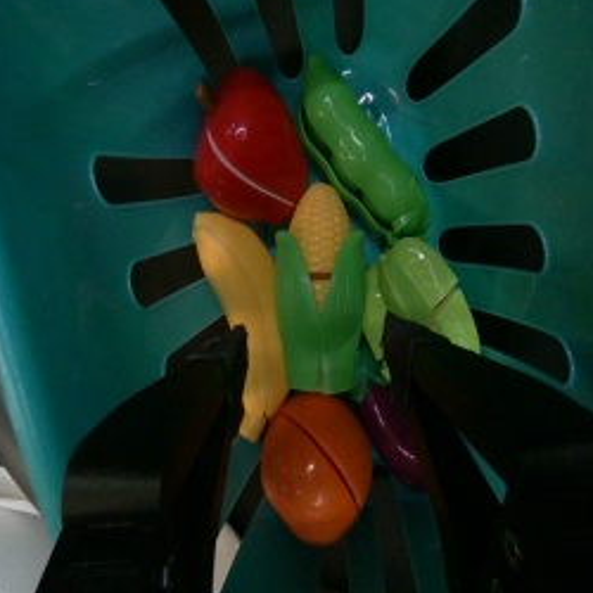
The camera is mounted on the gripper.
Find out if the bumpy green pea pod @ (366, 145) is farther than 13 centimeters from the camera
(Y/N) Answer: Y.
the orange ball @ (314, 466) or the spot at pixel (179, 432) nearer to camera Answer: The spot at pixel (179, 432).
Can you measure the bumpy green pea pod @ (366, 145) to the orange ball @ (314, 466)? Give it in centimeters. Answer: 11.9 centimeters.
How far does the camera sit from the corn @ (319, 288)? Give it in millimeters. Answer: 172 millimeters.
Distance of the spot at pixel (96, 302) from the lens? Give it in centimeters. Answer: 13.3 centimeters.
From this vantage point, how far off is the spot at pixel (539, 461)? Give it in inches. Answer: 2.8 inches.
